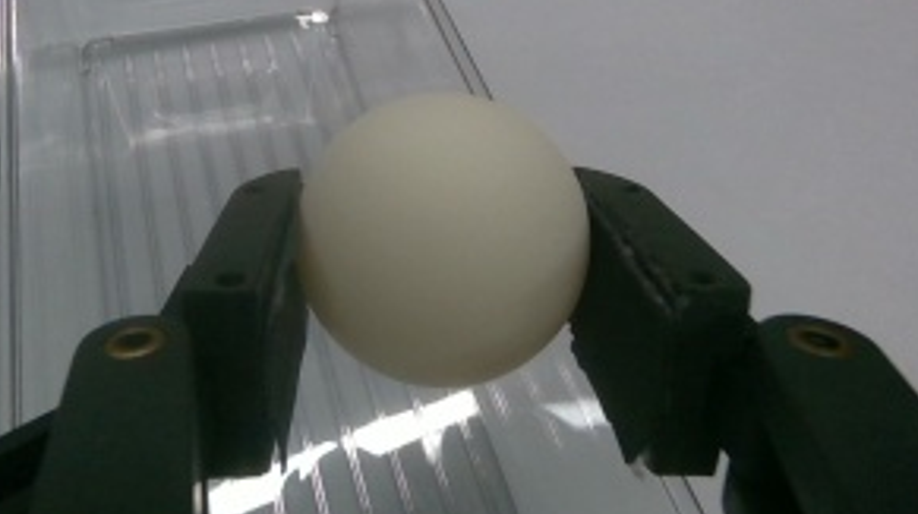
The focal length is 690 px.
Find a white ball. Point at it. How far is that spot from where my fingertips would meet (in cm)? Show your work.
Where the fingertips would meet: at (431, 222), depth ≈ 11.2 cm
White ball: at (440, 203), depth ≈ 7.0 cm
Forward = object depth - fingertip depth = 7.0 - 11.2 = -4.2 cm
Right of the fingertips ≈ -0.3 cm
Down from the fingertips ≈ -0.4 cm
Distance = √(forward² + right² + down²) = √((-4.2)² + (-0.3)² + (-0.4)²) = 4.2 cm
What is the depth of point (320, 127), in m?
0.233
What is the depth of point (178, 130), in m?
0.227
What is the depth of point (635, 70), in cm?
26.1
